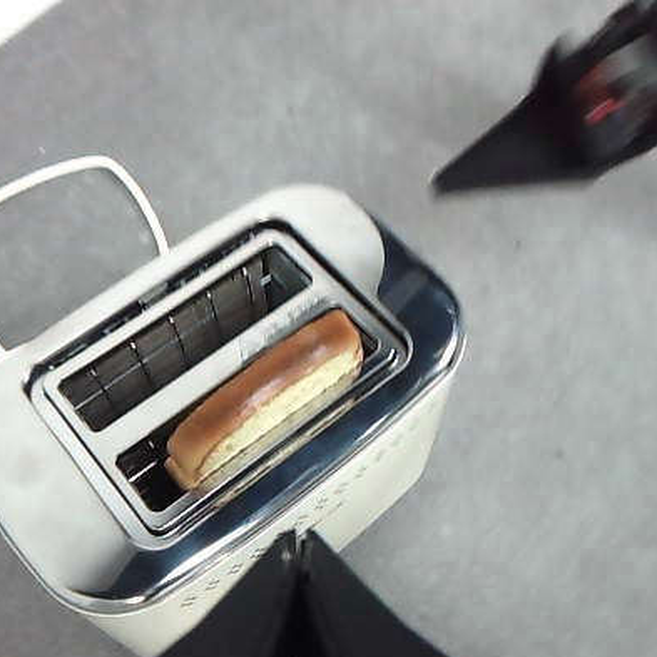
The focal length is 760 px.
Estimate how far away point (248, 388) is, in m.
0.312
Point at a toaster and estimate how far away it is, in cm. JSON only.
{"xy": [72, 417], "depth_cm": 36.9}
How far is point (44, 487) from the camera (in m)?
0.355
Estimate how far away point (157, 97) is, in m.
0.716
